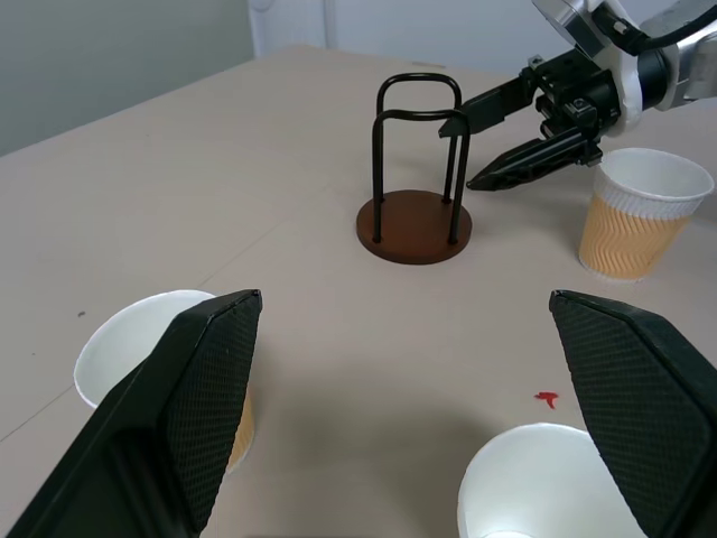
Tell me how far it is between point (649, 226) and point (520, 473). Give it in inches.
8.3 in
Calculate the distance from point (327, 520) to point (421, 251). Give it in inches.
8.4 in
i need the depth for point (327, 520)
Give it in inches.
8.8 in
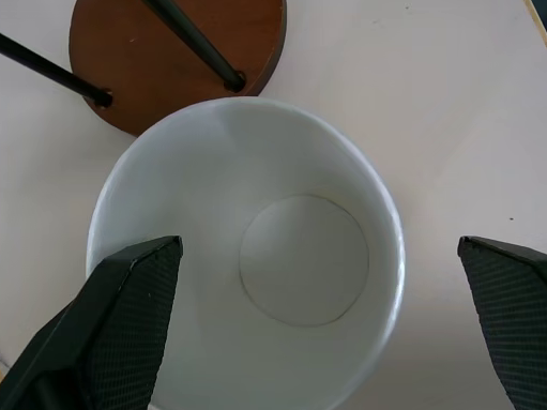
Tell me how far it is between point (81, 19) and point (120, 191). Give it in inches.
5.7 in
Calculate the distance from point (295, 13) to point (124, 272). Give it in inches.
6.1 in
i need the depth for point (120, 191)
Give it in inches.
4.2 in
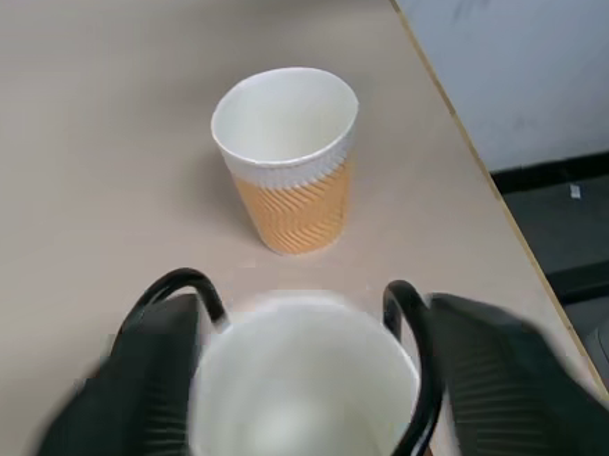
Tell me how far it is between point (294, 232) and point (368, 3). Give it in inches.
10.2 in
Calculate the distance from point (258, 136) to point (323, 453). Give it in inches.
6.5 in
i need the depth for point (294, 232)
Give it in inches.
11.7 in
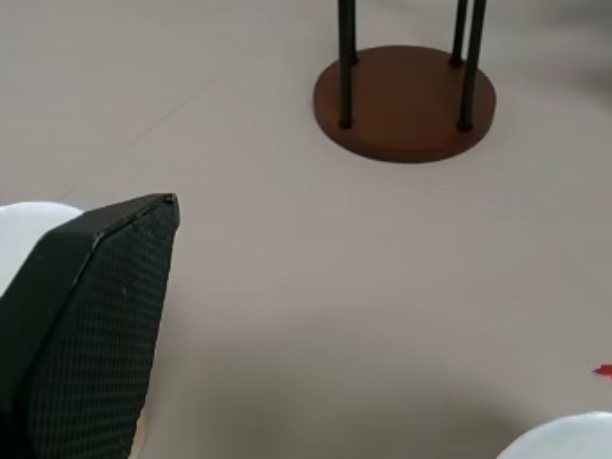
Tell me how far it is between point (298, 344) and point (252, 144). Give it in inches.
5.3 in
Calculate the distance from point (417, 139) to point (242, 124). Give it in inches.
4.0 in
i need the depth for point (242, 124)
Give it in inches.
15.6 in
